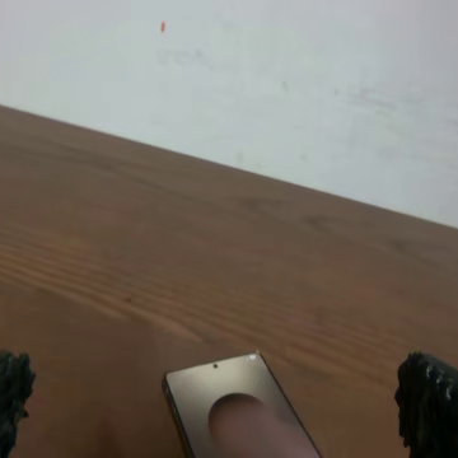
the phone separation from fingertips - 0.185 m
